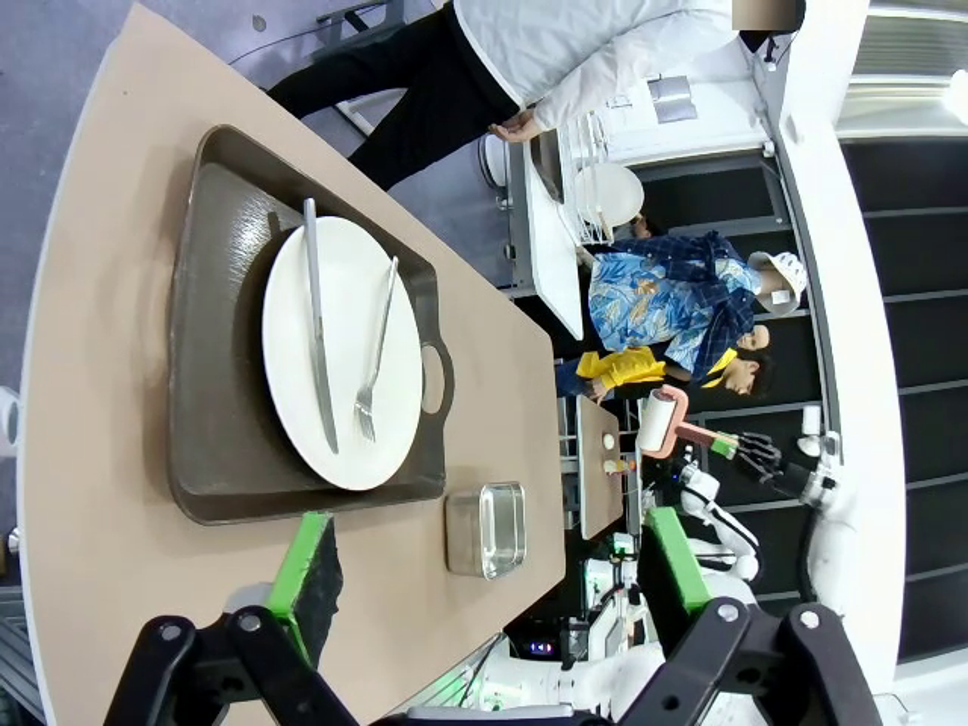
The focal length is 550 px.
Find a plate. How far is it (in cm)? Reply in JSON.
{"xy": [354, 263], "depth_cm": 52.5}
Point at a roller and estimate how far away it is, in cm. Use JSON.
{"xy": [663, 427], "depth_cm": 87.9}
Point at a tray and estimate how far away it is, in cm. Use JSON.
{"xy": [236, 469], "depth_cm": 37.4}
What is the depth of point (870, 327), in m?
3.67
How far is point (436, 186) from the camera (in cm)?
249.4
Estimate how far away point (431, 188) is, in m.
2.45
